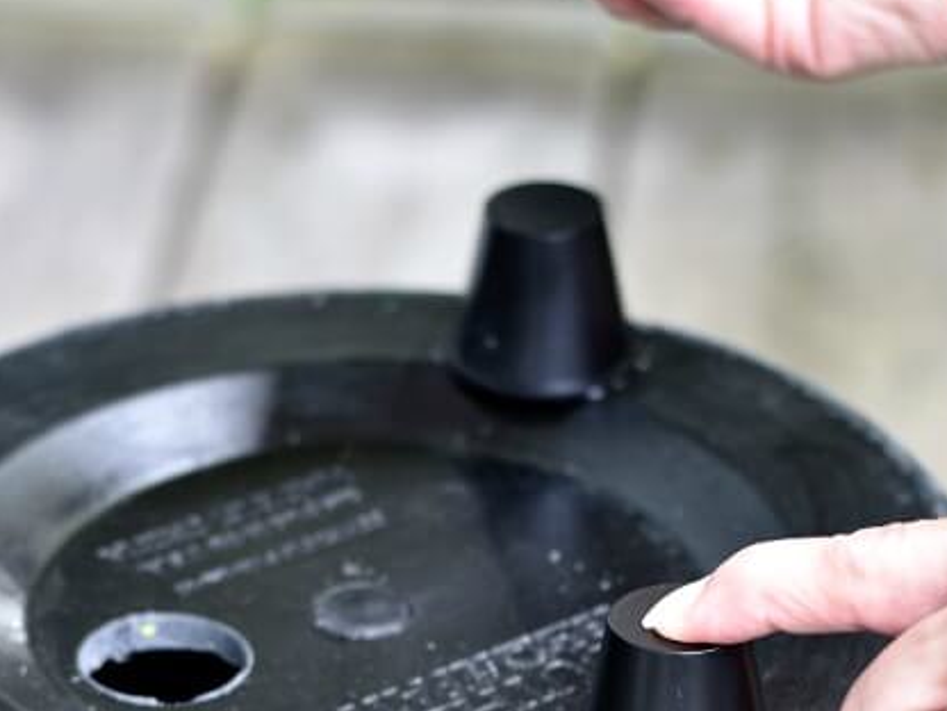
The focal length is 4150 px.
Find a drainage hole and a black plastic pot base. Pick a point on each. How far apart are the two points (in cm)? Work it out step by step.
Drainage hole: pixel (165, 659), depth ≈ 87.4 cm
Black plastic pot base: pixel (333, 595), depth ≈ 87.6 cm
Gap in the image plane ≈ 3.8 cm
Depth gap = 87.6 - 87.4 = 0.2 cm
Distance = sqrt(gap in the image plane^2 + depth gap^2) = sqrt(3.8^2 + 0.2^2) = 3.8 cm
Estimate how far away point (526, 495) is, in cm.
91.0
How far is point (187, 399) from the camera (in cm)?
93.9
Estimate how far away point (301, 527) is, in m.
0.91
